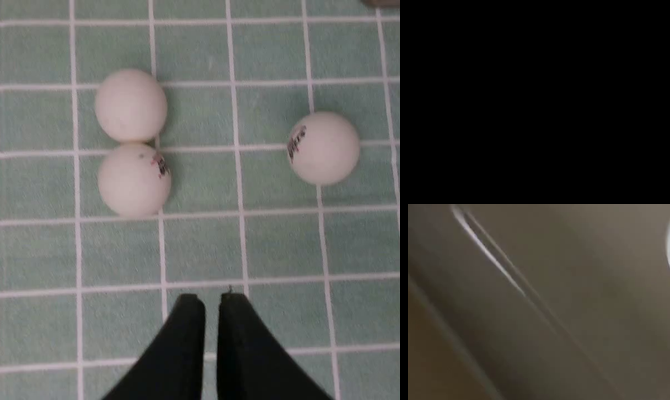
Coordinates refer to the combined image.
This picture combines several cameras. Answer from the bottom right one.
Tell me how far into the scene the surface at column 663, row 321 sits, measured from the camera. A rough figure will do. around 22 cm
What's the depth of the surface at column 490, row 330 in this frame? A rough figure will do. around 24 cm
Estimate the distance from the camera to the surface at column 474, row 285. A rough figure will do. around 25 cm
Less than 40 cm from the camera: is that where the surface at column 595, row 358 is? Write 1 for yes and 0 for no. 1
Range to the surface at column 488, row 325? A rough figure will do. around 24 cm
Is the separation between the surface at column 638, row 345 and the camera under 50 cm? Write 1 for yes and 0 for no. 1
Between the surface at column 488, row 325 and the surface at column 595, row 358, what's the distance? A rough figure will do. around 4 cm
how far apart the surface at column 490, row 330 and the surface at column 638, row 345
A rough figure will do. around 6 cm
